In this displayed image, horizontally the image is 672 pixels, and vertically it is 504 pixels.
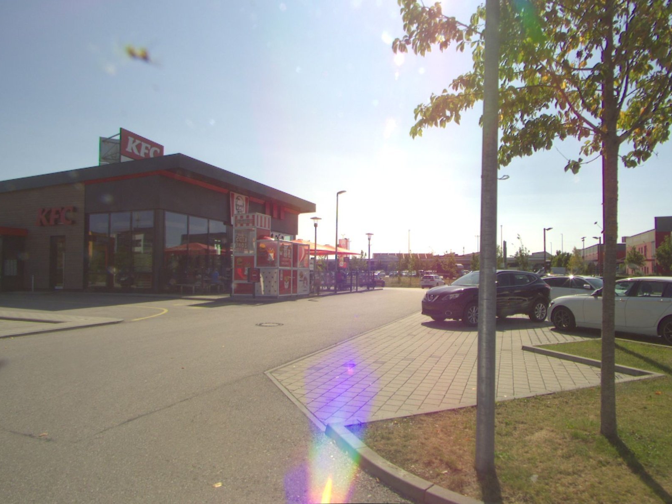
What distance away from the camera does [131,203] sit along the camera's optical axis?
21.8 meters

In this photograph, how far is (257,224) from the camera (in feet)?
62.9

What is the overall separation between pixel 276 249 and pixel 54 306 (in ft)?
27.8

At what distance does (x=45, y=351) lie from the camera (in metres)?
7.34

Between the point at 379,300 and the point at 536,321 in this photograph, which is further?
the point at 379,300

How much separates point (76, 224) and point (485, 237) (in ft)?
83.4

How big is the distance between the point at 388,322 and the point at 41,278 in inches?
850

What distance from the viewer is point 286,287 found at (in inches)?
757

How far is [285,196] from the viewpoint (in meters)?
29.5

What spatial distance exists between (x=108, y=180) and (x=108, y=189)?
1.55 ft

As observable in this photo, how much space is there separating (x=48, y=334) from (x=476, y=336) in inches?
375

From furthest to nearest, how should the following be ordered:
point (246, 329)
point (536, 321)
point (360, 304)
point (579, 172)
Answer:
point (360, 304), point (536, 321), point (246, 329), point (579, 172)

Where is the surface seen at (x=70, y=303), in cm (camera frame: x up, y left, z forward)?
(-190, 1014, 1643)

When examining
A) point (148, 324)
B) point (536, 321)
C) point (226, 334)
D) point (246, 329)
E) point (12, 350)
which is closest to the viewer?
point (12, 350)

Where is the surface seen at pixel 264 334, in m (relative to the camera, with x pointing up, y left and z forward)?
(-1.84, 1.65, 9.71)

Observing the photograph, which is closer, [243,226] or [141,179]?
[243,226]

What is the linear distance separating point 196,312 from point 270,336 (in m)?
5.17

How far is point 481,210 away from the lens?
281cm

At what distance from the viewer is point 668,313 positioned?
8.30 m

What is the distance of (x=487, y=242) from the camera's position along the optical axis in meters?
2.83

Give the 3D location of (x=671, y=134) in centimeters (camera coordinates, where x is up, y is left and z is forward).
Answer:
(118, -352, 413)

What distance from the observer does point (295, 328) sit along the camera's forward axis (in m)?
10.7

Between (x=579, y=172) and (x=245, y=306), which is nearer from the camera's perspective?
(x=579, y=172)
